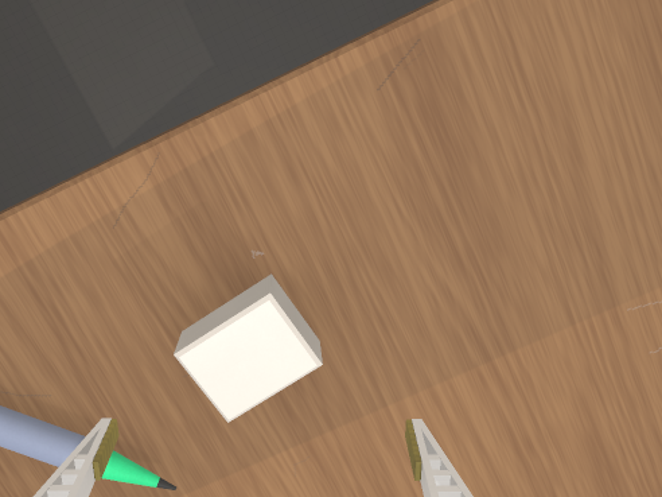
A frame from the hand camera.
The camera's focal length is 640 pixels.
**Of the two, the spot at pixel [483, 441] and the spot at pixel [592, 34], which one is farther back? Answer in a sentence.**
The more distant is the spot at pixel [483, 441].

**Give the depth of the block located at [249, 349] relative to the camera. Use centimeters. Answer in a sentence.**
I'd estimate 22 centimeters.

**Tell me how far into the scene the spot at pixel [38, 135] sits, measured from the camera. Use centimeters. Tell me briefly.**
Depth: 94 centimeters.

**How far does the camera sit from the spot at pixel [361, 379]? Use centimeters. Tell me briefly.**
Around 25 centimeters.

